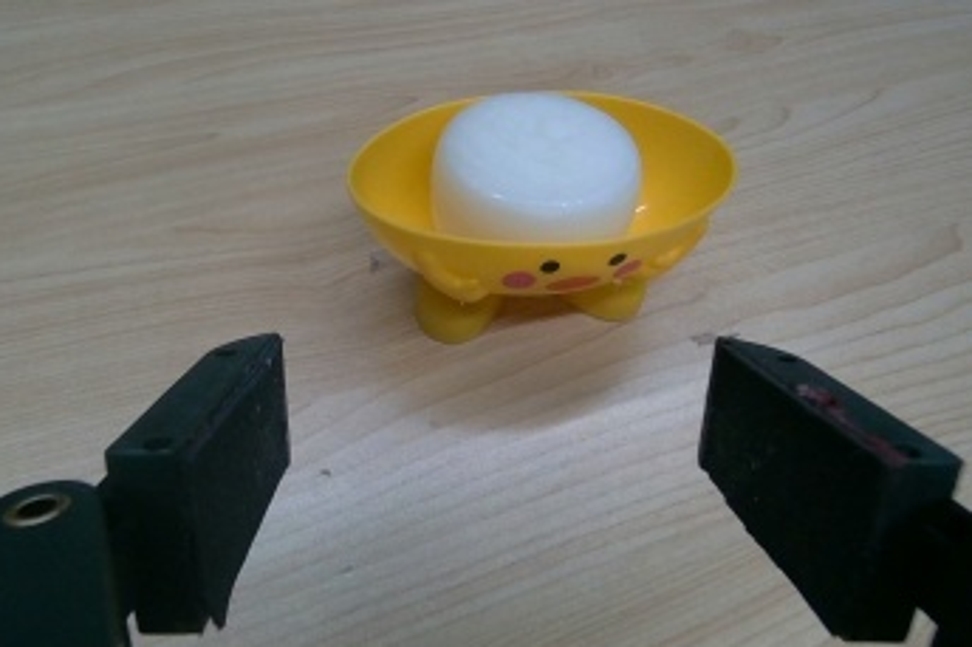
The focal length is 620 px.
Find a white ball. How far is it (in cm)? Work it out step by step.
Position in the image: (538, 173)
Edge pixels: (433, 168), (639, 168)
Apparent span = 639 - 433 = 206 px
True span ≈ 6.4 cm
Depth = focal length * true span / apparent span = 620 * 6.4 / 206 = 19.3 cm
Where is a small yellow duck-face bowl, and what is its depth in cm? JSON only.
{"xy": [473, 272], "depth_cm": 18.3}
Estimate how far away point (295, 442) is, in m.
0.196
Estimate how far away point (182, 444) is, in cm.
6.7
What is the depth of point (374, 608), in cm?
16.8
